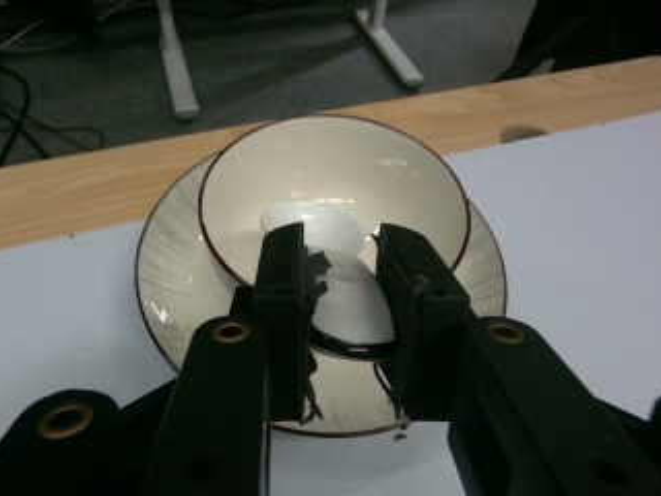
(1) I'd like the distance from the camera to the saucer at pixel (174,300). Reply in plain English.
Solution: Looks like 0.209 m.
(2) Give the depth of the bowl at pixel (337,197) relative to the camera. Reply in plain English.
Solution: 0.237 m, roughly.
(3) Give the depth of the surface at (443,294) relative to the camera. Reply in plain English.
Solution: It's roughly 0.081 m from the lens.
